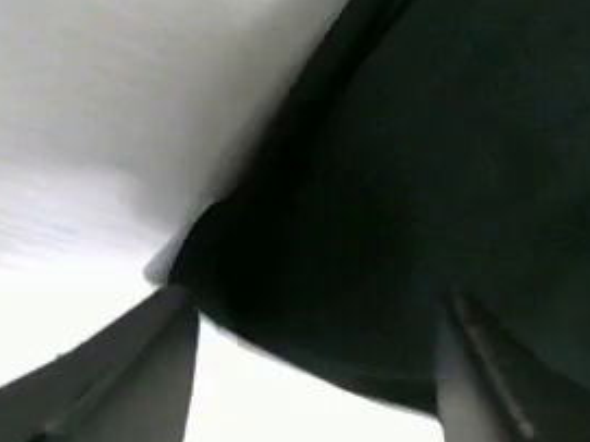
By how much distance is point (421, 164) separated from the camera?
17.3 cm

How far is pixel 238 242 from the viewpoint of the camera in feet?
0.608

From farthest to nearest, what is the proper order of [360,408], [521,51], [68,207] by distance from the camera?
[360,408], [68,207], [521,51]

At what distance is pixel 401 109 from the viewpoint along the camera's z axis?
0.163m

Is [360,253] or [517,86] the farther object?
[360,253]

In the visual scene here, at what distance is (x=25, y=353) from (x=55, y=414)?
13.5 cm

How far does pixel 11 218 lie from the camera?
7.20 inches

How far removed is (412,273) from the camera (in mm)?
194

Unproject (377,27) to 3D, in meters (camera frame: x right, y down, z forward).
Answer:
(0.015, -0.035, 0.153)

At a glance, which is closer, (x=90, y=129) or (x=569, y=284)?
(x=90, y=129)

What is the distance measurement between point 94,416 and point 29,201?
95mm

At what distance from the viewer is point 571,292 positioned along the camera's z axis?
0.650 feet

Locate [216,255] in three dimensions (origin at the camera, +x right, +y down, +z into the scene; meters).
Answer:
(-0.017, 0.008, 0.188)

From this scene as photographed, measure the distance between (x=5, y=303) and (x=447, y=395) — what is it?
11.7 centimetres

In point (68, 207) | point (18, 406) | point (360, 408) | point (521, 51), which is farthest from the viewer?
point (360, 408)

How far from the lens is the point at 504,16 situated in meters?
0.149

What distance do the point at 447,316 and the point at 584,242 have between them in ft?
0.241

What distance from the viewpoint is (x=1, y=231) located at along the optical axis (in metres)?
0.185

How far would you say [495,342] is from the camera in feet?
0.371

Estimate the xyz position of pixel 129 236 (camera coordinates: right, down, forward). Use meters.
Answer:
(-0.036, 0.003, 0.190)

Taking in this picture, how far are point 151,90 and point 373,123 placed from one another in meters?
0.042

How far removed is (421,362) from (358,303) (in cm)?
3.0
